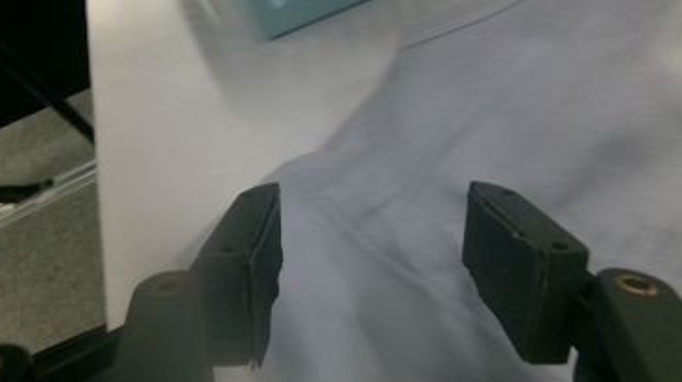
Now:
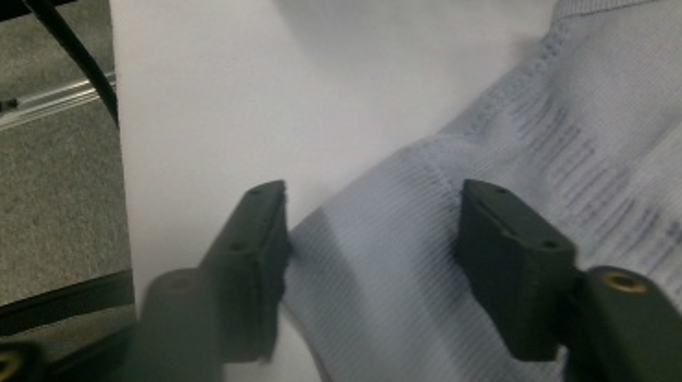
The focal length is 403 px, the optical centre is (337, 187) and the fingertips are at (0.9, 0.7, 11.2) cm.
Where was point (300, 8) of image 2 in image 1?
[227, 71]
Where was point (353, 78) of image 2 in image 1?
[263, 119]
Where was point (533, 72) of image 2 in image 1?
[383, 94]
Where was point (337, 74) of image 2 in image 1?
[251, 118]
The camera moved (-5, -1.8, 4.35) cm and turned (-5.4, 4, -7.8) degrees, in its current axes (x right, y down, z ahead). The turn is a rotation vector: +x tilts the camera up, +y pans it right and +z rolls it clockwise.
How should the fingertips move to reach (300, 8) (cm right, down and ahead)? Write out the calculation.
Match in image 1: (227, 71)
Lens distortion: small
With the camera's turn undone = (227, 71) rotated by (5.4, -4, 7.8) degrees = (212, 9)
Disparity in x = 212 - 300 = -88 px
Pixels from centre = 212 - 337 = -125 px
Depth = (focal length * move right - pixels from centre * move ahead) / disparity = (403 * (-5) - (-125) * 4.35) / (-88) = (-2015 - (-543.75)) / (-88) = -1471.25 / (-88) = 16.7 cm
Right of the camera = (x - centre x) * depth / focal length = (300 - 337) * 16.7 / 403 = -1.5 cm
Down from the camera = (y - centre y) * depth / focal length = (8 - 187) * 16.7 / 403 = -7.4 cm
Offset = (right, down, depth) - fingertips = (-1.5, -7.4, 16.7) - (0.9, 0.7, 11.2) = (-2.4, -8.1, 5.5) cm
Between the fingers? no
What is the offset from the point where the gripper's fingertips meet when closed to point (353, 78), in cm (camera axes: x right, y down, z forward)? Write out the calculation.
Match in image 1: (263, 119)
Lens distortion: small
With the camera's turn undone = (263, 119) rotated by (5.4, -4, 7.8) degrees = (245, 66)
Disparity in x = 245 - 353 = -108 px
Pixels from centre = 245 - 337 = -92 px
Depth = (focal length * move right - pixels from centre * move ahead) / disparity = (403 * (-5) - (-92) * 4.35) / (-108) = (-2015 - (-400.2)) / (-108) = -1614.8 / (-108) = 15.0 cm
Right of the camera = (x - centre x) * depth / focal length = (353 - 337) * 15.0 / 403 = 0.6 cm
Down from the camera = (y - centre y) * depth / focal length = (78 - 187) * 15.0 / 403 = -4.1 cm
Offset = (right, down, depth) - fingertips = (0.6, -4.1, 15.0) - (0.9, 0.7, 11.2) = (-0.3, -4.8, 3.8) cm
Between the fingers? no
